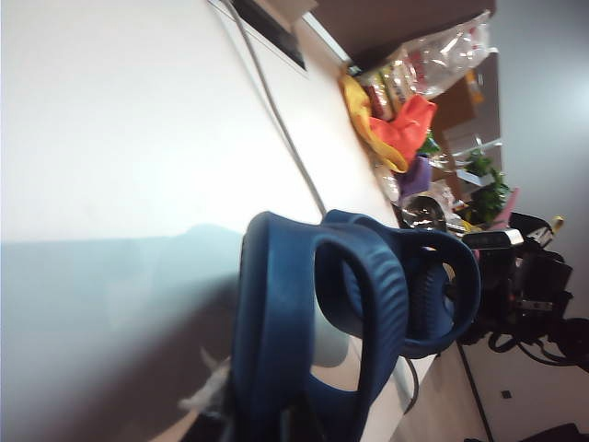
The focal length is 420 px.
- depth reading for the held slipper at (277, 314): 106 millimetres
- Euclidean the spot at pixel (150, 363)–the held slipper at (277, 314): 183 millimetres
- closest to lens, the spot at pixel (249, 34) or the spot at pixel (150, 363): the spot at pixel (150, 363)
